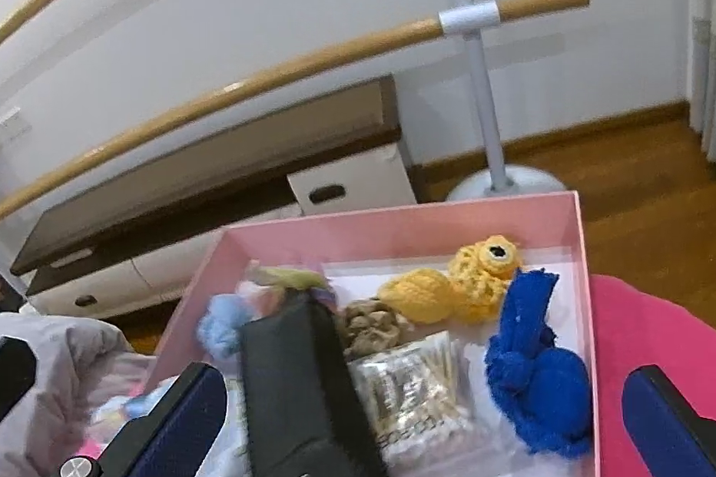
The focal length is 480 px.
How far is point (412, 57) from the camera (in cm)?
125.5
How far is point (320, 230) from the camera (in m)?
0.345
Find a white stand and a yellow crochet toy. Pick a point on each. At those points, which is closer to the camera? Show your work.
White stand: pixel (501, 180), depth ≈ 122.6 cm
Yellow crochet toy: pixel (471, 291), depth ≈ 27.1 cm
Depths: 27.1 < 122.6
Answer: yellow crochet toy
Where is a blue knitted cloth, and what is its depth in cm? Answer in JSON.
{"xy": [539, 385], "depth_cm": 20.2}
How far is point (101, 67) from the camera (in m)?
1.110
